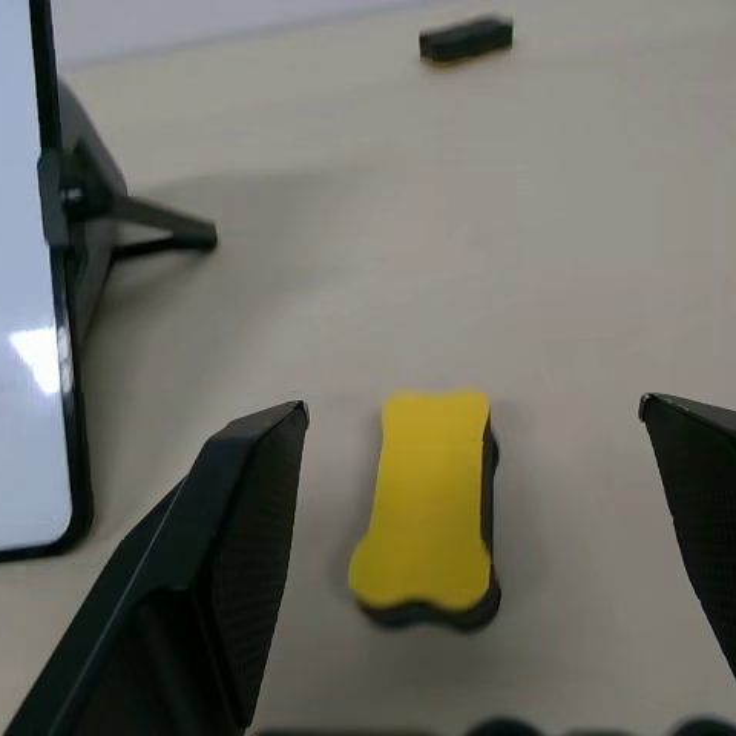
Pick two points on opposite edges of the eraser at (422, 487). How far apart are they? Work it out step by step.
Physical span ≈ 6.8 cm
Edge pixels: (420, 392), (425, 622)
Apparent span = √((425 - 420)² + (622 - 392)²) = 230 px
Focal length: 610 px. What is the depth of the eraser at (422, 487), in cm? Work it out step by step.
Depth = focal length · physical span / apparent span = 610 · 6.8 / 230 = 18.0 cm
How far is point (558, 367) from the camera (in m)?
0.21
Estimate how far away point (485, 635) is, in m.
0.16
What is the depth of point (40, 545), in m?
0.19
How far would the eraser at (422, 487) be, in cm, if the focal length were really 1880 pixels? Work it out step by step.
Depth = focal length · physical span / apparent span = 1880 · 6.8 / 230 = 55.6 cm
